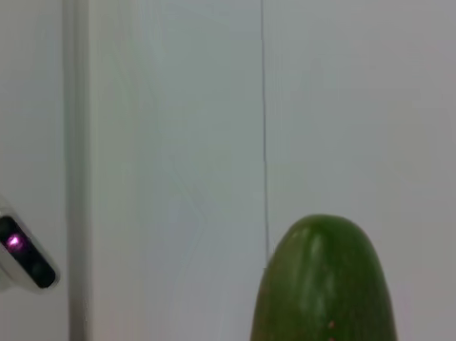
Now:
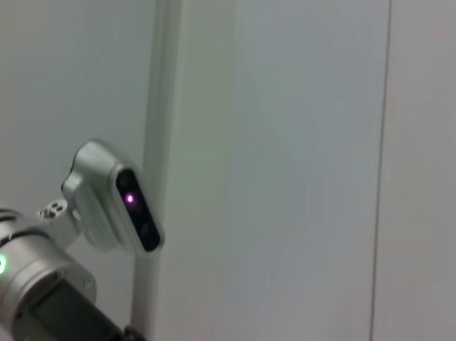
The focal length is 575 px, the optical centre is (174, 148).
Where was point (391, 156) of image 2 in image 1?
[269, 176]
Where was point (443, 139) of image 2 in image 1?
[306, 164]
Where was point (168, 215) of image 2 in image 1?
[94, 215]
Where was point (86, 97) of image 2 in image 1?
[1, 103]
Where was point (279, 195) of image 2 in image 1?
[184, 205]
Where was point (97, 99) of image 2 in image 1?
[13, 104]
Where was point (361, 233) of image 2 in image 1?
[250, 245]
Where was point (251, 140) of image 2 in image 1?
[158, 149]
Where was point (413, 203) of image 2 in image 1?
[288, 221]
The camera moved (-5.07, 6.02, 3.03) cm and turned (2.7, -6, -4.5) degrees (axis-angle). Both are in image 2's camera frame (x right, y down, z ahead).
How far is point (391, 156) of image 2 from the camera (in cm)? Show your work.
Same point in image 1: (269, 176)
Lens distortion: small
Without the rotation = (269, 176) rotated by (-2.7, 6, 4.5) degrees = (329, 214)
Parallax in x = 329 - 391 = -62 px
Pixels from centre = 329 - 174 = 155 px
Depth = (focal length * move right - pixels from centre * move ahead) / parallax = (575 * (-5.07) - 155 * 3.03) / (-62) = (-2915.25 - 469.65) / (-62) = -3384.9 / (-62) = 54.6 cm
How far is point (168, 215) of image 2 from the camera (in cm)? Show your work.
Same point in image 1: (94, 215)
Lens distortion: small
Without the rotation = (94, 215) rotated by (-2.7, 6, 4.5) degrees = (148, 238)
Parallax in y = 238 - 215 = 23 px
Pixels from centre = 238 - 148 = 90 px
Depth = (focal length * move down - pixels from centre * move ahead) / parallax = (575 * 6.02 - 90 * 3.03) / 23 = (3461.5 - 272.7) / 23 = 3188.8 / 23 = 138.6 cm
